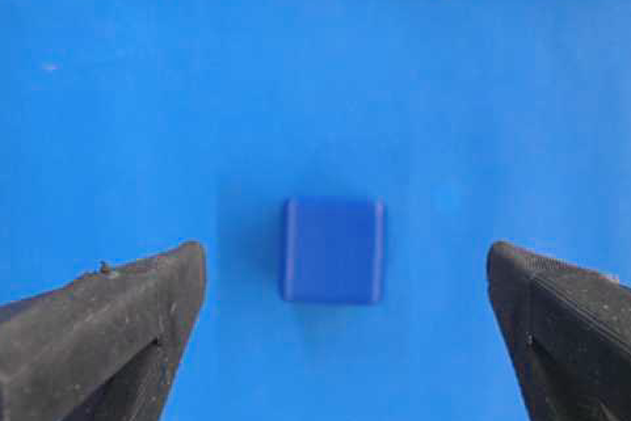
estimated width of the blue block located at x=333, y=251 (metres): 0.038
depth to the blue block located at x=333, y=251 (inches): 12.4
